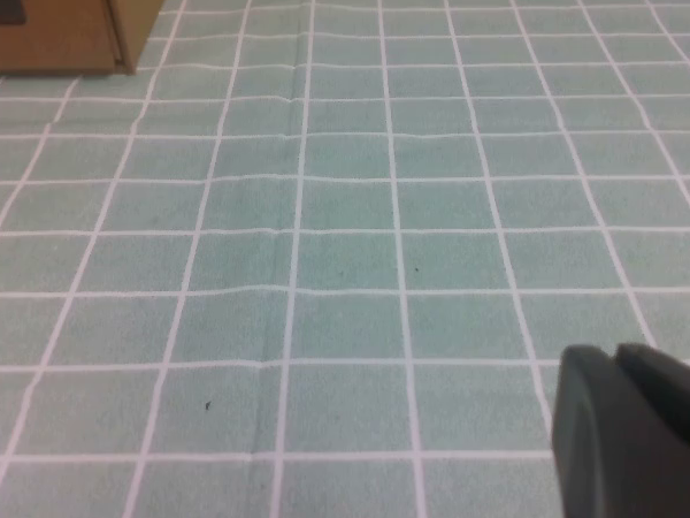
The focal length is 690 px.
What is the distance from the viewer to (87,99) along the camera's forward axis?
414 mm

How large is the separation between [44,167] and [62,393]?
0.152 m

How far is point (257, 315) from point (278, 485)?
77 mm

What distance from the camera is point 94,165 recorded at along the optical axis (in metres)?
0.367

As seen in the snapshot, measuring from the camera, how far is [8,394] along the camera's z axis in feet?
0.858

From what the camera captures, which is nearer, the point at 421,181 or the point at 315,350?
the point at 315,350

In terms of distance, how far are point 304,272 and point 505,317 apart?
88mm

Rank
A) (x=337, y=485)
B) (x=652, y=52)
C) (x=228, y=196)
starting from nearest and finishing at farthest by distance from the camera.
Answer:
(x=337, y=485) < (x=228, y=196) < (x=652, y=52)

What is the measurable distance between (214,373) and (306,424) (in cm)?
4.3

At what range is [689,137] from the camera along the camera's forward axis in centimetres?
38.1

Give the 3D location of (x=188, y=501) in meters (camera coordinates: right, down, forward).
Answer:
(-0.052, 0.080, 0.229)

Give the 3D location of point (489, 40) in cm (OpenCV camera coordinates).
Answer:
(9.6, -14.5, 46.5)

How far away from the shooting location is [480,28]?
478 millimetres

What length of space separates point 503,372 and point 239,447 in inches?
4.02

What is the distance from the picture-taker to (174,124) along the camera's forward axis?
0.394 metres

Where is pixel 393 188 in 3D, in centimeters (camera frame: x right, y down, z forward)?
(2.5, -3.6, 35.0)

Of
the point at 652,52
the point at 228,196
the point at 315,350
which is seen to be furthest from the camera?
the point at 652,52

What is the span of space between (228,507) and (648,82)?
1.149ft

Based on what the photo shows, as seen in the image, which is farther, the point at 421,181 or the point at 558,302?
the point at 421,181

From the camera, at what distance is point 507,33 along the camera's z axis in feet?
1.550

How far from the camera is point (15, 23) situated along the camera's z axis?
0.403m

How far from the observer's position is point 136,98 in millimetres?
415

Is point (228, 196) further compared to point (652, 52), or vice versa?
point (652, 52)
